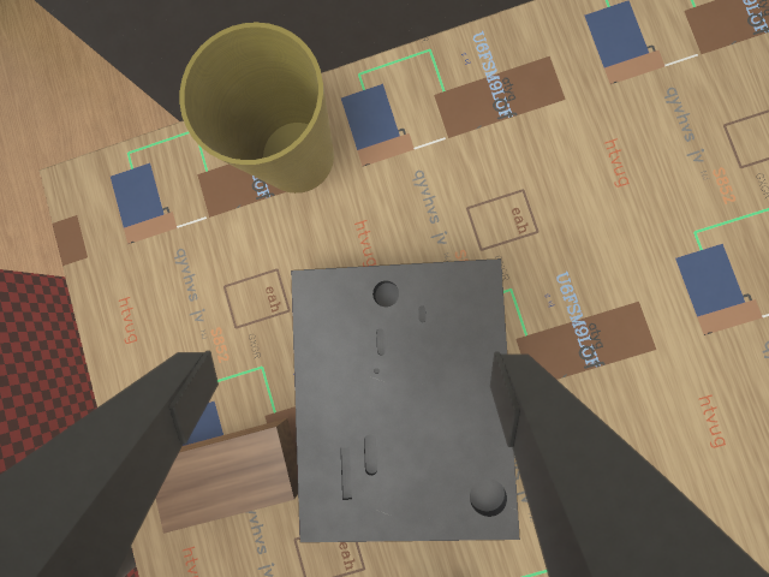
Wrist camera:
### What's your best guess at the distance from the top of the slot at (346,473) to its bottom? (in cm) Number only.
0.3

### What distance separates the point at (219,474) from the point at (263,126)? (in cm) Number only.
27.9

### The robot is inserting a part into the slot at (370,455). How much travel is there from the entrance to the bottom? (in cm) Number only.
0.4

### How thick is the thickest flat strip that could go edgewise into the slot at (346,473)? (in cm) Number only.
0.7

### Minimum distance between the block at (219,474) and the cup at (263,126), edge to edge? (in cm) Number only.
18.5

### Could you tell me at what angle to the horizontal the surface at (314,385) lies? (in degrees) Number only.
0

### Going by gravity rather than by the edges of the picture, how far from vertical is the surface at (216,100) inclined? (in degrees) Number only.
7

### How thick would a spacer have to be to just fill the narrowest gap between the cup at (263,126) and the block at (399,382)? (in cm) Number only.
6.6

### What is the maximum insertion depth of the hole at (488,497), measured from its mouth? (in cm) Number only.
0.8

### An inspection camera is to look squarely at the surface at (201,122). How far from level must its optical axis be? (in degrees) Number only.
7

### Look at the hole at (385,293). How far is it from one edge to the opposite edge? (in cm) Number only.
1.9

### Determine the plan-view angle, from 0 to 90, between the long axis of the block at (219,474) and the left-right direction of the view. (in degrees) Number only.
15

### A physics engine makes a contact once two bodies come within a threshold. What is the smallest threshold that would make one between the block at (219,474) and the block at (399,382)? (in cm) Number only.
0.8

